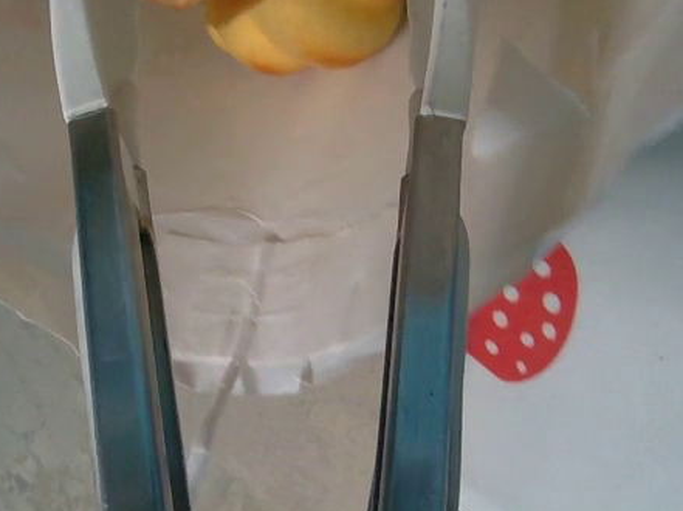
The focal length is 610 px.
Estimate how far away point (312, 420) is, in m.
0.258
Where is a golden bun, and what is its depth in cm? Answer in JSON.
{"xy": [305, 3], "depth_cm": 17.6}
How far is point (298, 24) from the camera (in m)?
0.180
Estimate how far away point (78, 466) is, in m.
0.367
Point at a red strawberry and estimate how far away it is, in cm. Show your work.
Location: (525, 313)
Endpoints: (480, 365), (578, 286)
Span in pixels = sqrt((578 - 480)^2 + (365 - 286)^2) = 126 px
True span: about 4.0 cm
Distance from the camera = focal length * true span / span in pixels = 610 * 4.0 / 126 = 19.4 cm
